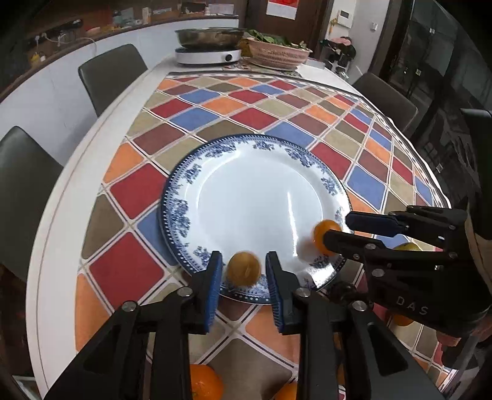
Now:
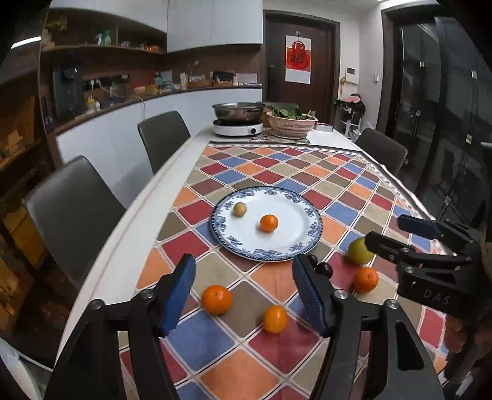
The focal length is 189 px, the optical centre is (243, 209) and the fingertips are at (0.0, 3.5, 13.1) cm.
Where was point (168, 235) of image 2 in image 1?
[96, 246]
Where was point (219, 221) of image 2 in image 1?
[176, 212]
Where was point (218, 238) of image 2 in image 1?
[175, 252]
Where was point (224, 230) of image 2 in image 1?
[186, 233]
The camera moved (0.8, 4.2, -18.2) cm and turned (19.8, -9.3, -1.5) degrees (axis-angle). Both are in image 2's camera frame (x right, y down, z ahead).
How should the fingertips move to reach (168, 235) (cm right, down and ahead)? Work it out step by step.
In image 1: (96, 246)
Lens distortion: large, but it has little effect on this depth
Corrected for the turn = (96, 246) rotated by (-19.8, 9.3, 1.5) degrees = (124, 309)
Disparity in y = 309 − 235 = 74 px
Pixels from centre = 309 − 209 = 100 px
Depth = (focal length × move down − pixels from centre × move ahead) ÷ disparity = (189 × 4.2 − 100 × (-18.2)) ÷ 74 = (793.8 − (-1820)) ÷ 74 = 2613.8 ÷ 74 = 35.3 cm
Right of the camera ≈ -15.0 cm
Down from the camera ≈ 5.2 cm
From the fingertips = (right, down, depth) − fingertips = (-15.0, 5.2, 35.3) − (0.0, 3.5, 13.1) = (-15.0, 1.7, 22.2) cm
Is that point where the fingertips would close? no
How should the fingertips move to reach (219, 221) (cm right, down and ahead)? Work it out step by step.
In image 1: (176, 212)
Lens distortion: small
Corrected for the turn = (176, 212) rotated by (-19.8, 9.3, 1.5) degrees = (205, 277)
Disparity in y = 277 − 221 = 56 px
Pixels from centre = 277 − 209 = 68 px
Depth = (focal length × move down − pixels from centre × move ahead) ÷ disparity = (189 × 4.2 − 68 × (-18.2)) ÷ 56 = (793.8 − (-1237.6)) ÷ 56 = 2031.4 ÷ 56 = 36.3 cm
Right of the camera = (x − centre x) × depth ÷ focal length = (219 − 243) × 36.3 ÷ 189 = -4.6 cm
Down from the camera = (y − centre y) × depth ÷ focal length = (221 − 209) × 36.3 ÷ 189 = 2.3 cm
From the fingertips = (right, down, depth) − fingertips = (-4.6, 2.3, 36.3) − (0.0, 3.5, 13.1) = (-4.6, -1.2, 23.2) cm
Is that point where the fingertips would close? no
